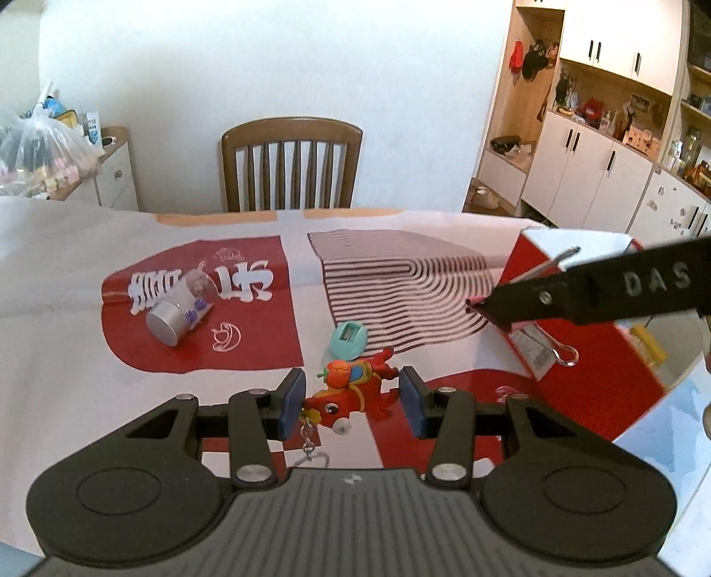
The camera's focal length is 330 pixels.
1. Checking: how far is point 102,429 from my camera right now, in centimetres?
19.0 centimetres
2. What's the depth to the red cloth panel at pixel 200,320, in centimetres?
29.0 centimetres
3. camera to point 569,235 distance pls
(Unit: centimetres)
31.8 centimetres
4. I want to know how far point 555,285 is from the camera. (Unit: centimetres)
9.2 centimetres
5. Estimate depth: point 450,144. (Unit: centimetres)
113.4 centimetres
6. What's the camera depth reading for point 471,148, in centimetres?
116.2 centimetres
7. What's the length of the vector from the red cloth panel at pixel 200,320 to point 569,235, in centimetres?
40.3 centimetres
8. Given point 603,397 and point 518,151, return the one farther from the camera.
point 518,151
